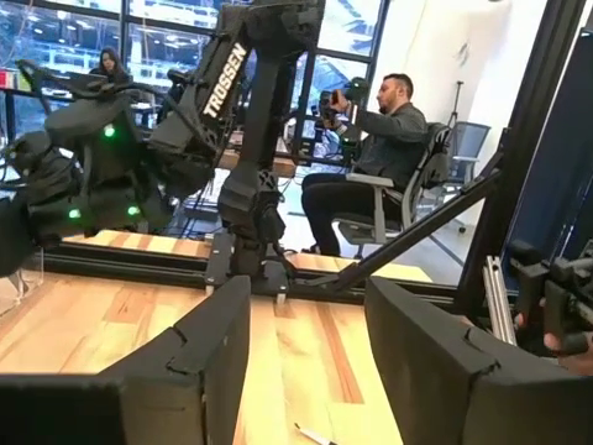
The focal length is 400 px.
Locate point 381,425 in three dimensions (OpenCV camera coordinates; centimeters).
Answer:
(8.4, 20.3, 40.0)

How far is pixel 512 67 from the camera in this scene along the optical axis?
11.862 ft

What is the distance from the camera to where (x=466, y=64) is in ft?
12.88

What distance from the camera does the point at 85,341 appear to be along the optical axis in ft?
1.43

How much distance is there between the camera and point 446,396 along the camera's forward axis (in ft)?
0.22

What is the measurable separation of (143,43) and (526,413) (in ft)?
14.85

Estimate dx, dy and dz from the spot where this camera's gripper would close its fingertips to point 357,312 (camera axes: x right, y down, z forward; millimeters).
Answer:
(88, 116, 504)

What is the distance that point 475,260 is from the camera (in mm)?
637

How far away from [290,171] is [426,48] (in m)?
2.92

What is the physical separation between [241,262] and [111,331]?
20.6 centimetres

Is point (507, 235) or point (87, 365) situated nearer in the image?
point (87, 365)

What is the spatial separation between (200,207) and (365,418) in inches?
100.57

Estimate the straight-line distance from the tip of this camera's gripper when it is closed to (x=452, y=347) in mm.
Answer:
47

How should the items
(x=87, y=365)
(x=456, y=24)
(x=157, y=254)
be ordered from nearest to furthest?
1. (x=87, y=365)
2. (x=157, y=254)
3. (x=456, y=24)

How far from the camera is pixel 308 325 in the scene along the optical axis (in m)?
0.55

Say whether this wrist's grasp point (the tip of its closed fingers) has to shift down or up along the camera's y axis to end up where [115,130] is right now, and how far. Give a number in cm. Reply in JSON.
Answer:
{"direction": "up", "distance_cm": 10.3}

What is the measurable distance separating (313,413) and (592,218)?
8.235 ft

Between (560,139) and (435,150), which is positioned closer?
(435,150)

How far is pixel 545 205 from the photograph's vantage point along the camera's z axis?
2.66 m

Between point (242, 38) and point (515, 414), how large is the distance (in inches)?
19.17

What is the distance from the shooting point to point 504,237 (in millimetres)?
621

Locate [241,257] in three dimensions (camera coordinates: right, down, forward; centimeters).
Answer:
(-8.3, 5.3, 59.7)

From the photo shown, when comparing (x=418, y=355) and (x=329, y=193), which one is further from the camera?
(x=329, y=193)

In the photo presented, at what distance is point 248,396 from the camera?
1.327ft

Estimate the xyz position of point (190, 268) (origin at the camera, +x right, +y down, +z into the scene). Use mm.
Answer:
(-167, 73, 623)

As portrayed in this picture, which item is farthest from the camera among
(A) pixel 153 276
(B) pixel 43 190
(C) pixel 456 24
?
(C) pixel 456 24

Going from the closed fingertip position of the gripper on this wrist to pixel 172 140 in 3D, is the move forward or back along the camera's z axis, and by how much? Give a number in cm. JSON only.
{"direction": "forward", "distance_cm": 29.2}
